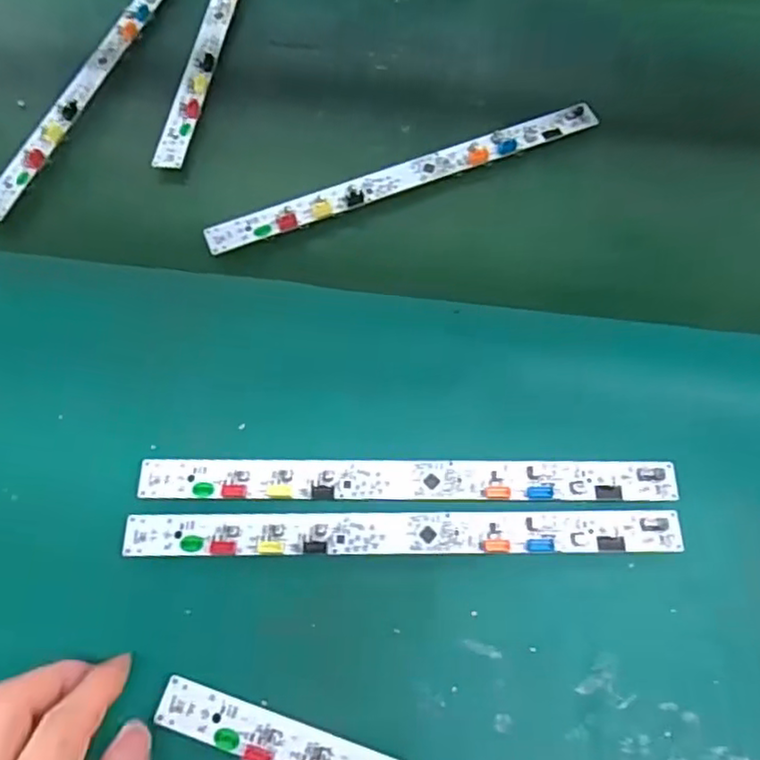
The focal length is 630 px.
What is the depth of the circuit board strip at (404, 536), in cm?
33.4
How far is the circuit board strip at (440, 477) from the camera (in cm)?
34.4
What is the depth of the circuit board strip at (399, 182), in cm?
44.0
